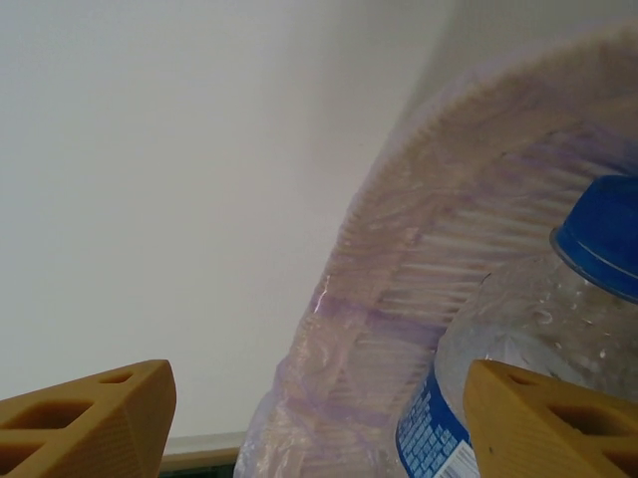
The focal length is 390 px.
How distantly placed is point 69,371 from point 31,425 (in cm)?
40.2

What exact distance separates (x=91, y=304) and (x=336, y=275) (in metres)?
0.289

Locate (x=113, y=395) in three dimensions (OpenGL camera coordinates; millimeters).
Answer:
(-38, -30, -73)

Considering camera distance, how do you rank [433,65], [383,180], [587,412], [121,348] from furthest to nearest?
[121,348] → [433,65] → [383,180] → [587,412]

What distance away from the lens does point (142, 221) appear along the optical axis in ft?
0.916

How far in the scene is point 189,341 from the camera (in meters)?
0.405

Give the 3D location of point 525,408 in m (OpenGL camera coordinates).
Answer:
(0.037, -0.030, -0.068)

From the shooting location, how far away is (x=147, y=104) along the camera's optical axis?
0.220 meters

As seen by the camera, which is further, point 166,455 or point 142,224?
point 166,455

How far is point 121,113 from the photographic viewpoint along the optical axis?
0.220 metres

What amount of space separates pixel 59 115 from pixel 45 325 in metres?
0.213

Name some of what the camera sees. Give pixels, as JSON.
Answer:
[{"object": "blue-capped bottle", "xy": [538, 330]}]

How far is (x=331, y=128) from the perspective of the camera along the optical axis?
0.843ft

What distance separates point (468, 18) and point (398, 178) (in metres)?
0.179

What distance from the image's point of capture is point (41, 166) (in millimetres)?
233

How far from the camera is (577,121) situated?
7.5 centimetres

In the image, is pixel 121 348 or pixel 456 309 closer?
pixel 456 309

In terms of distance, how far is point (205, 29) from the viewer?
19.9 centimetres
